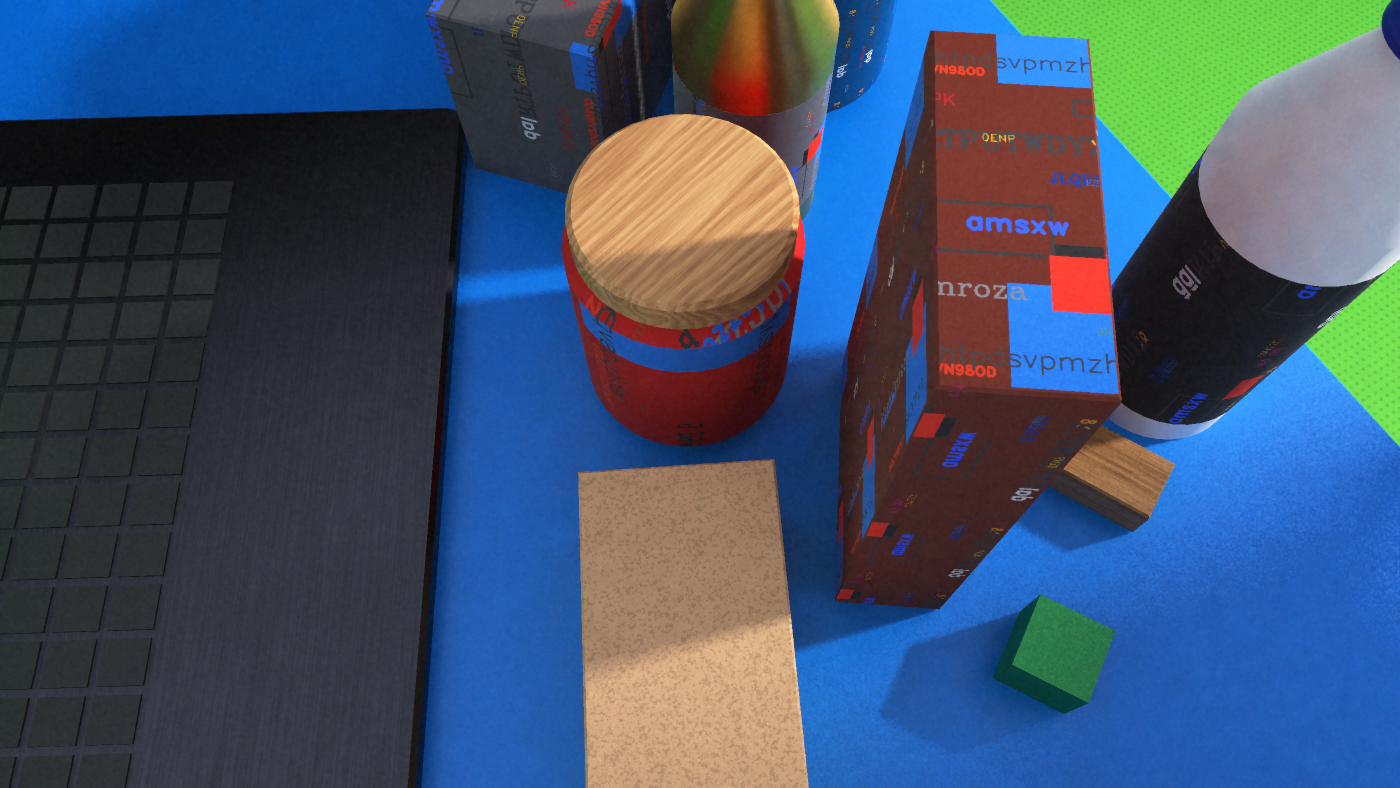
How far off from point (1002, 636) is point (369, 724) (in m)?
0.221

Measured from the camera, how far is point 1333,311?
321mm

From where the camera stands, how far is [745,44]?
0.349m

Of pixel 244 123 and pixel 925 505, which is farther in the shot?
pixel 244 123

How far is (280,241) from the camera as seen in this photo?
1.428ft

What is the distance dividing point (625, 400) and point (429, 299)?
0.328 feet

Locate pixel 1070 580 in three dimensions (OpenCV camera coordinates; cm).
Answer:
(13.5, 6.8, 38.8)

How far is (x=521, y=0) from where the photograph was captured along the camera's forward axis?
381mm

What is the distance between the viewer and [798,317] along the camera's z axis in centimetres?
43.3

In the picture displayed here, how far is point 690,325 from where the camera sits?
1.054 ft

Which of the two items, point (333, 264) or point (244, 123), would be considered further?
point (244, 123)

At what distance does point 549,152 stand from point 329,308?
0.353ft

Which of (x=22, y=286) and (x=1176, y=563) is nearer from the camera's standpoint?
(x=1176, y=563)

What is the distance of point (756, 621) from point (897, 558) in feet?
0.157

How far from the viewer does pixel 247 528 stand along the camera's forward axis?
386 mm

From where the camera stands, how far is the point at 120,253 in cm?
43.2

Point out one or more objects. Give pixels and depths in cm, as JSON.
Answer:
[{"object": "jar", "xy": [684, 275], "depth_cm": 31.6}, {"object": "block", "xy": [1054, 655], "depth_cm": 35.1}]

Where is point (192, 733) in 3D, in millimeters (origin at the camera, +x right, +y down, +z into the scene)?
(-170, 113, 357)
